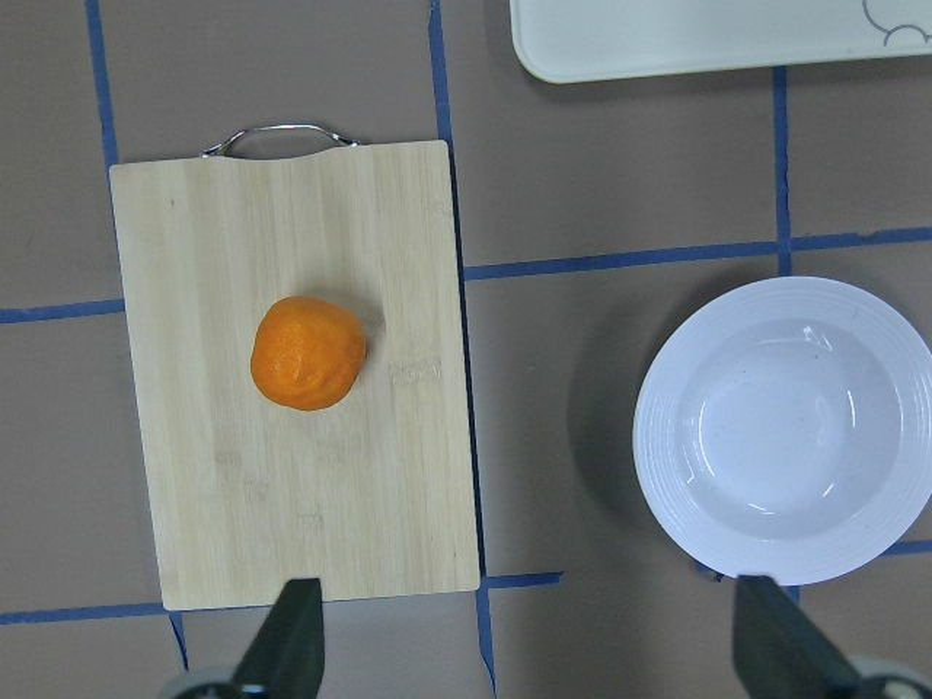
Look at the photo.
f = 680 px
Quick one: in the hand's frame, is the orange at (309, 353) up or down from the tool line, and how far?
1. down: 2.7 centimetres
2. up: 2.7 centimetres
2. up: 2.7 centimetres

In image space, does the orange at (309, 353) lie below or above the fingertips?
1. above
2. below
1. above

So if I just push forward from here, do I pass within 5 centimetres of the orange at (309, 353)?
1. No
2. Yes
1. No

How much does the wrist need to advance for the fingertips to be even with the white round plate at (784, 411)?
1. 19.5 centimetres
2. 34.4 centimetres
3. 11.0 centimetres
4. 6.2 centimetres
2. 34.4 centimetres

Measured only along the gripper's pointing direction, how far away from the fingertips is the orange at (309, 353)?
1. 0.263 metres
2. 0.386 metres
1. 0.263 metres

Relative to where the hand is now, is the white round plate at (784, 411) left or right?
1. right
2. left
1. right

